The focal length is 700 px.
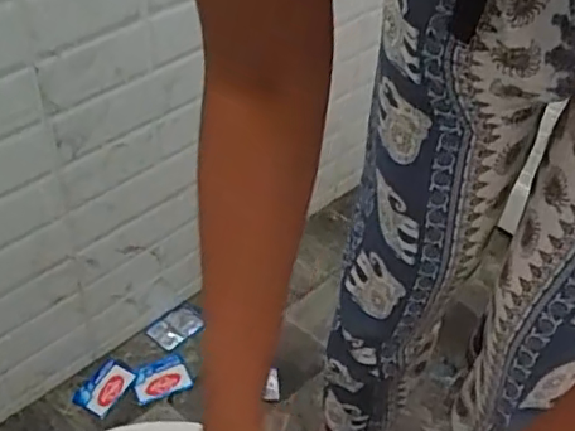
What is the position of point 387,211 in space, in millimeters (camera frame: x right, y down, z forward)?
(90, -4, 638)

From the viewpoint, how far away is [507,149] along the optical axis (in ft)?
1.89

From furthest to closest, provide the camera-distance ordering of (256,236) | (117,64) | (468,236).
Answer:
(117,64) → (468,236) → (256,236)

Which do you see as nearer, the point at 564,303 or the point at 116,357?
the point at 564,303

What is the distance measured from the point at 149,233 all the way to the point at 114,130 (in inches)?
8.37

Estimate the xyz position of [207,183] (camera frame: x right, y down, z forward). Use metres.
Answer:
(-0.049, -0.019, 0.425)

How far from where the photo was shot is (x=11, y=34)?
2.317 ft

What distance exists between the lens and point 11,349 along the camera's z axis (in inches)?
37.47

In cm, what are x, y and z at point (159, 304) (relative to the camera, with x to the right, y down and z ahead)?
(-21.5, 14.9, 116.5)

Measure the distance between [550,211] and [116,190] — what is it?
57.3 cm

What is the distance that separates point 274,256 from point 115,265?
2.108 feet

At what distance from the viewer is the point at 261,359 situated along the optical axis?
426 millimetres

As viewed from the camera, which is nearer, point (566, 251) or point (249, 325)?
point (249, 325)

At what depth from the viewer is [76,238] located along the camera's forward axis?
0.93m

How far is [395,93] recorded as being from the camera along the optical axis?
572 mm

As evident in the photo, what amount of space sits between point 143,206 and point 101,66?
241mm

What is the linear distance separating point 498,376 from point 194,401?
57.6 centimetres

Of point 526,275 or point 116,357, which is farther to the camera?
point 116,357

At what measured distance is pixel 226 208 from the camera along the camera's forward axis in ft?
1.39

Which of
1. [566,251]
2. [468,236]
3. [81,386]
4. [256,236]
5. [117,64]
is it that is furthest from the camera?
[81,386]

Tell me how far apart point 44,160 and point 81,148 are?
1.96 inches

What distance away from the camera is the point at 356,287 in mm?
714

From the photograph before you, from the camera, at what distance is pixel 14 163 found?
0.79m
